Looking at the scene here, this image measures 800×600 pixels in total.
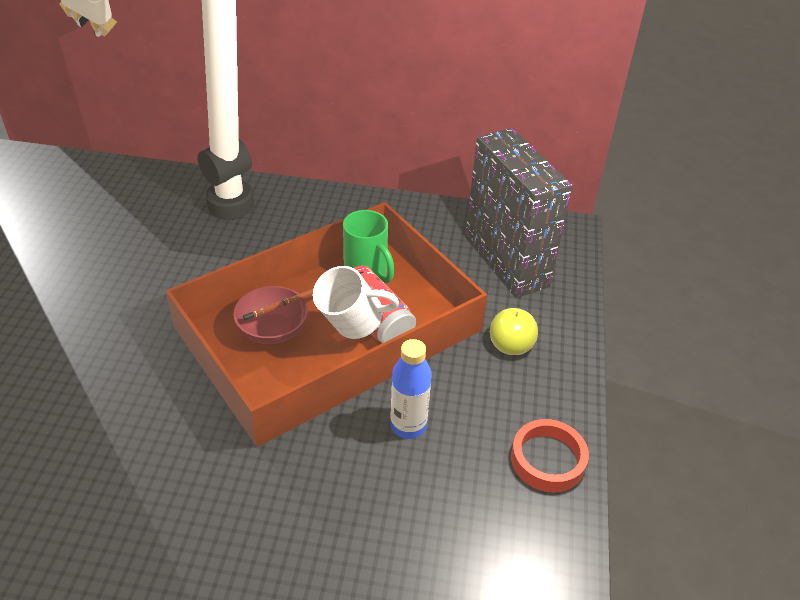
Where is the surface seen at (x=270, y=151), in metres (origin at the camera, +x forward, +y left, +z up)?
(1.669, 0.270, 0.310)

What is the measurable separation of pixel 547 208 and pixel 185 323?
0.536 metres

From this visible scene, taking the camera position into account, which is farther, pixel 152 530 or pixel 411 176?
pixel 411 176

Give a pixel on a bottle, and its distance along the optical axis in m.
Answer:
(410, 391), 0.991 m

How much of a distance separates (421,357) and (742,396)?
1276 mm

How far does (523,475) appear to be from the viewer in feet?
3.323

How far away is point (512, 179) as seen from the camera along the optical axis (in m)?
1.161

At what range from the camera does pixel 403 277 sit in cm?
128.0

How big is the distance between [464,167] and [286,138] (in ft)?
1.211

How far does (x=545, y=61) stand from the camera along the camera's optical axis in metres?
1.432

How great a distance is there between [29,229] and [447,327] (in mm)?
732

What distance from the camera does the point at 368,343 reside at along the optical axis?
1.176m

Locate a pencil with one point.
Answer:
(277,305)

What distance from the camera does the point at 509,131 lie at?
123.3 centimetres

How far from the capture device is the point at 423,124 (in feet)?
5.128

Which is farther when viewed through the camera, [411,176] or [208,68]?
[411,176]

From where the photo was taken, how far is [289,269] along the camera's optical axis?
1.257 meters

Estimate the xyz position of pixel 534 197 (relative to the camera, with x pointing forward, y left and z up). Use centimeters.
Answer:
(112.0, -18.8, 14.4)

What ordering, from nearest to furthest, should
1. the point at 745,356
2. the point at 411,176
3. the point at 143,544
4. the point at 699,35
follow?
the point at 143,544
the point at 411,176
the point at 745,356
the point at 699,35
